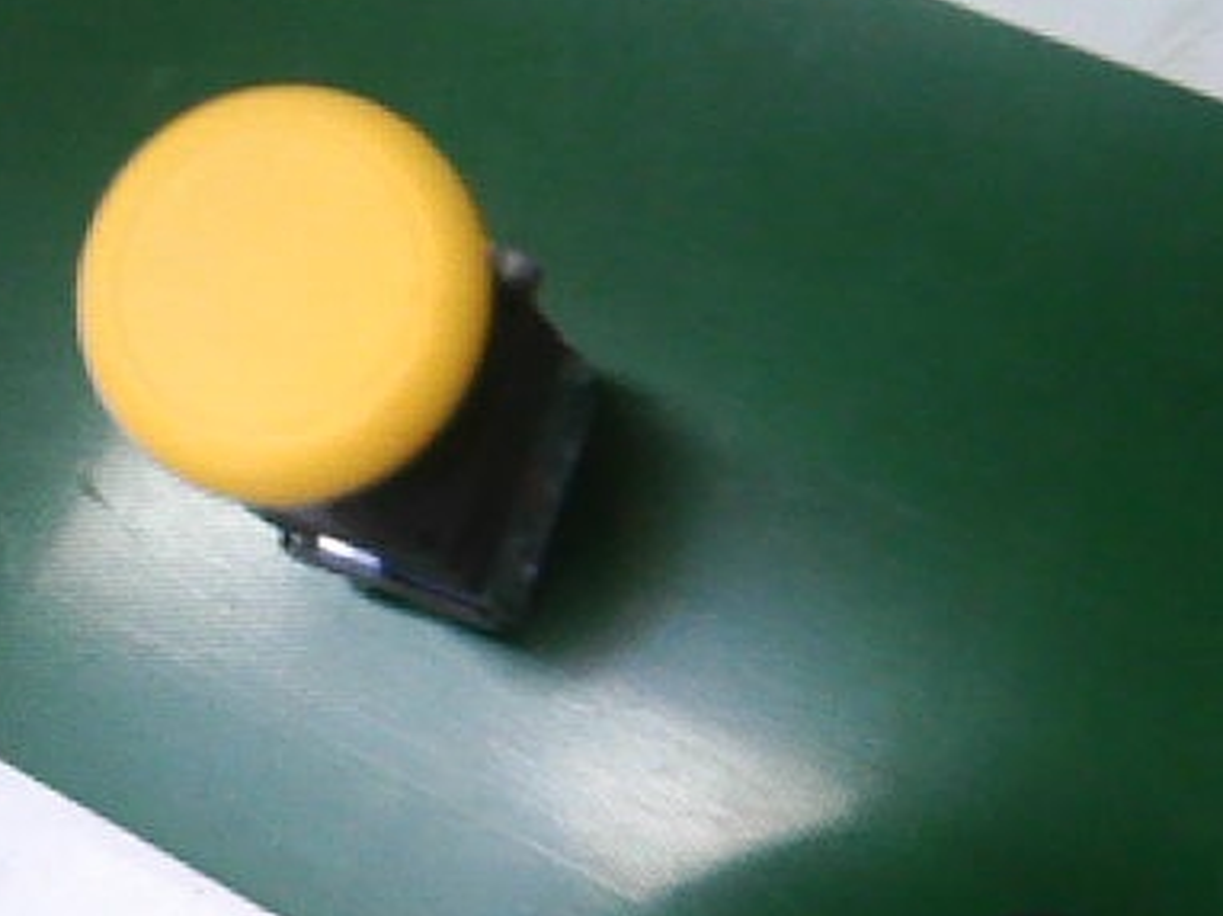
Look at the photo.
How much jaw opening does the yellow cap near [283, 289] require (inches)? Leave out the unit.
1.3
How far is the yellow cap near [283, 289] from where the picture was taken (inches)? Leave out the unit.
5.0
